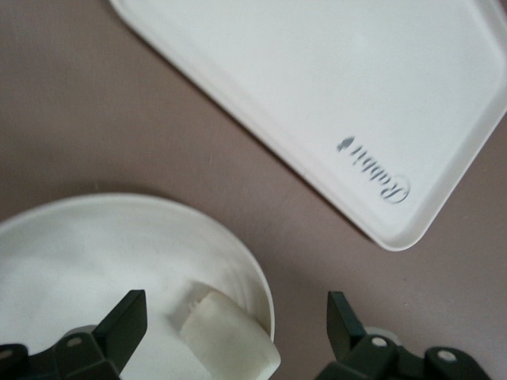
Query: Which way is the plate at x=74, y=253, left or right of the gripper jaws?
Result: left
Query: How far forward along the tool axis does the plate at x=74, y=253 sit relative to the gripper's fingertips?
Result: 2.0 centimeters
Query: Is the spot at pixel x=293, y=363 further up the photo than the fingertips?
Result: no
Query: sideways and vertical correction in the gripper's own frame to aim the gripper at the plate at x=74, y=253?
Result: left 9.8 centimeters, up 2.4 centimeters
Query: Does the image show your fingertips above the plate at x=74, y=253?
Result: no
